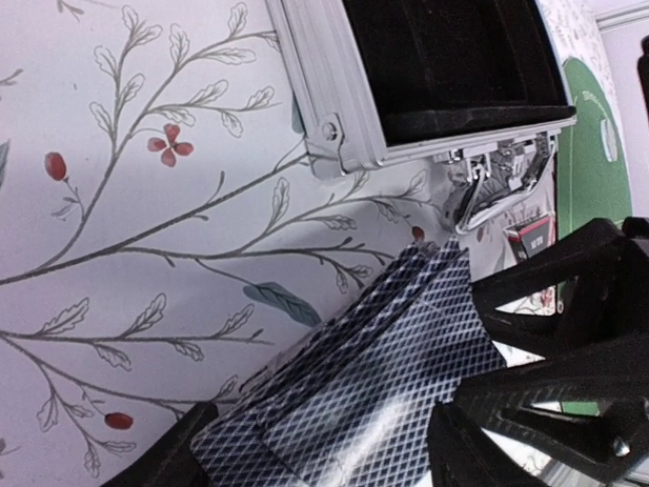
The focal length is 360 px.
Depth reading at the surface at (400, 65)? No need to be exact.
=> Depth: 5 inches.
Is the surface at (574, 186) or the surface at (471, 368) the nearer one?
=> Pretty sure it's the surface at (471, 368).
Checking: how far is the surface at (257, 70) from my camera right now? No need to be exact.
=> Depth: 4 inches.
What is the true 3D distance from the surface at (624, 212) to the surface at (117, 290)? No need to be exact.
=> 26 inches
At what distance from the camera does the surface at (117, 290) appear? No need to be exact.
=> 3 inches, roughly.
Is the distance from the camera to the surface at (624, 212) greater than the distance to the surface at (475, 302)? Answer yes or no.
=> yes
How far is the surface at (471, 368) located from the surface at (475, 302)? No need to be exact.
=> They're about 1 inch apart.
